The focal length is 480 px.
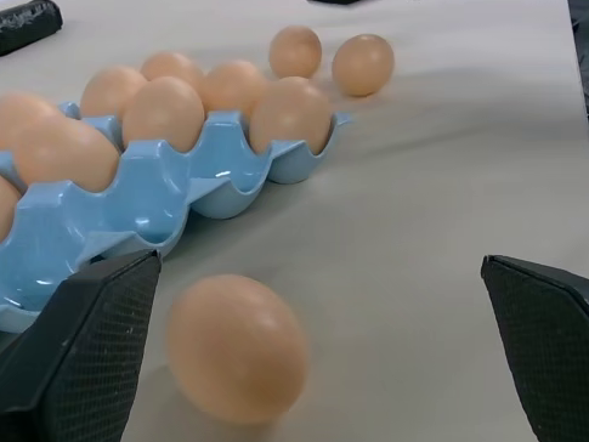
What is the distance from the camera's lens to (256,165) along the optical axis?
237 mm

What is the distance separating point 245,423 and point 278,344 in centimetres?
2.7

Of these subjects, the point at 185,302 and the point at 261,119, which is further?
the point at 261,119

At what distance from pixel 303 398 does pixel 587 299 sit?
0.340ft

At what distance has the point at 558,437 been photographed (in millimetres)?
75

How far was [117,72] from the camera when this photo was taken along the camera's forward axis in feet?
0.862

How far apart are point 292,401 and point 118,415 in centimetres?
7.4

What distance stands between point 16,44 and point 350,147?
1.381ft

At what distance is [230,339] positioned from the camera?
139 mm

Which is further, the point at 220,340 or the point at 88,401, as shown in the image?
the point at 220,340

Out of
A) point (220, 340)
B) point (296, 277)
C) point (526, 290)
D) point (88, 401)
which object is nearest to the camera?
point (88, 401)

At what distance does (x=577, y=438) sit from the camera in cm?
7.1

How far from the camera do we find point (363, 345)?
0.171 m

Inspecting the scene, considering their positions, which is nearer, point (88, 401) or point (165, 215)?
point (88, 401)

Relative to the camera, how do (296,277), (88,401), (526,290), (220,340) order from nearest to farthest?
(88,401), (526,290), (220,340), (296,277)

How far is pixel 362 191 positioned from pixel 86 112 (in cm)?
15.5

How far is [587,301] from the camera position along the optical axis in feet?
0.236

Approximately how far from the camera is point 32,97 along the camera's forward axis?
245 millimetres

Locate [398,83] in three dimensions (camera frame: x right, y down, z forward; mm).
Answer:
(79, -105, 370)

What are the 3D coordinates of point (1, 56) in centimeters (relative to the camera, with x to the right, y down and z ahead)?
(-31.5, -17.7, 51.4)

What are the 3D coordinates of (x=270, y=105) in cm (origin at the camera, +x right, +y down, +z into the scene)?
(-1.3, -5.9, 24.8)

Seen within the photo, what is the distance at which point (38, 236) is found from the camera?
187 millimetres
